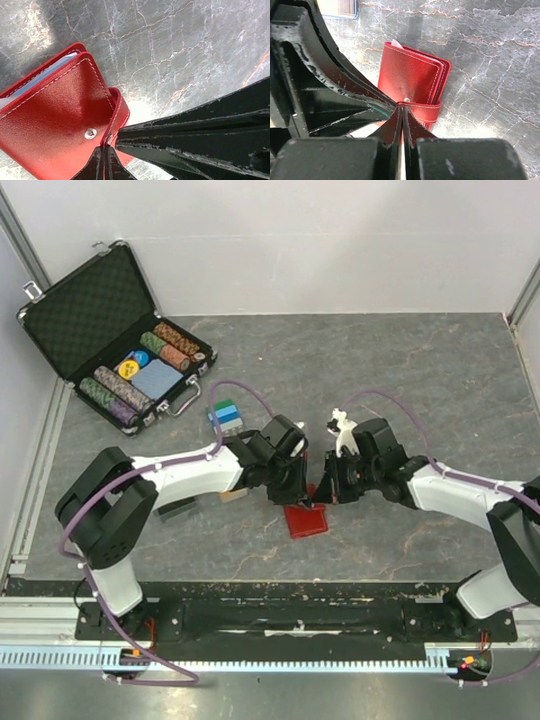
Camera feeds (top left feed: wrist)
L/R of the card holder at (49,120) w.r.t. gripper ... Left.
